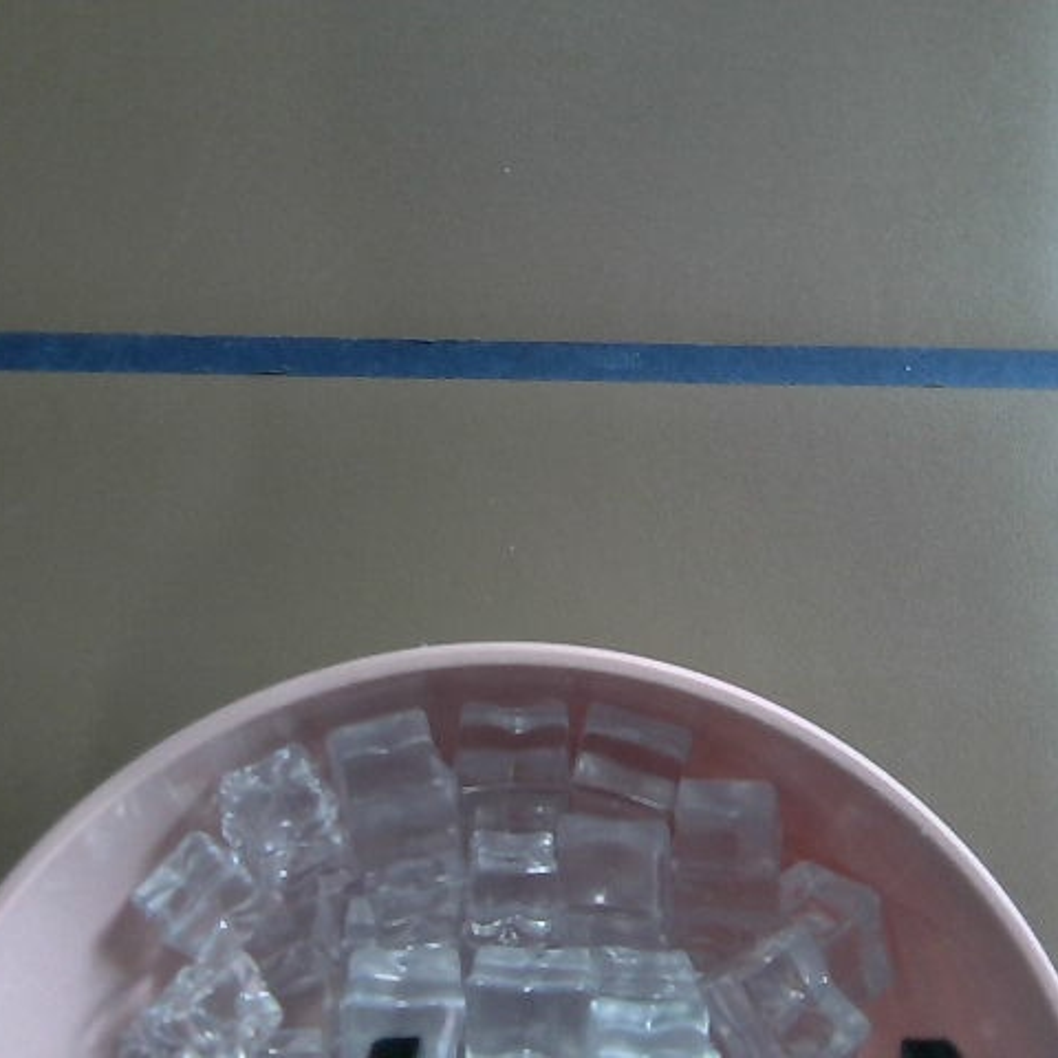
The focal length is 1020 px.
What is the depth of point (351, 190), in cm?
26.4
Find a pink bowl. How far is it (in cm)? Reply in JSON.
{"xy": [51, 968], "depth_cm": 18.9}
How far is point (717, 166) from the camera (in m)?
0.27
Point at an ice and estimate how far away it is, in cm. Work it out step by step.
Pixel: (404, 990)
Edge pixels: (342, 1001), (463, 1001)
Size in pixels = 463 − 342 = 121 px
True size ≈ 2.4 cm
Distance = focal length × true size ÷ size in pixels = 1020 × 2.4 ÷ 121 = 20.2 cm
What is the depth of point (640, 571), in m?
0.26
